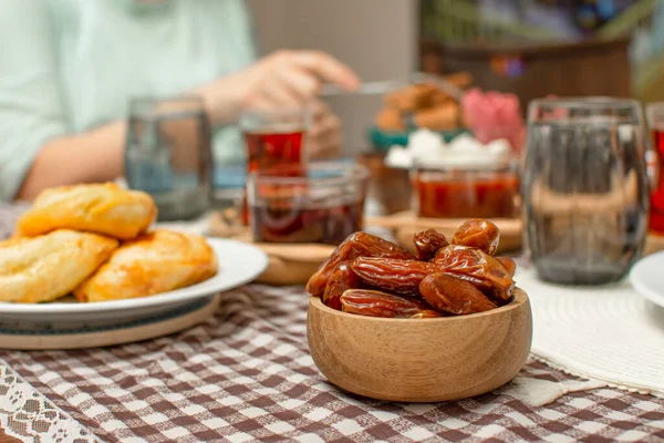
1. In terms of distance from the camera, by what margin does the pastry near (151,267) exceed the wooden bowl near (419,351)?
0.136 m
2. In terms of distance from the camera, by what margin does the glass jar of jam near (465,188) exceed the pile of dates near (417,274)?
0.329 m
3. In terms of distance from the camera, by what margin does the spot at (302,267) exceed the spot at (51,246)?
0.131 m
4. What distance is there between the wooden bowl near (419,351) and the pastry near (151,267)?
0.212 m
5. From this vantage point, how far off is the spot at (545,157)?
0.813 m
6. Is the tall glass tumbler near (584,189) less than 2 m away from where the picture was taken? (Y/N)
Y
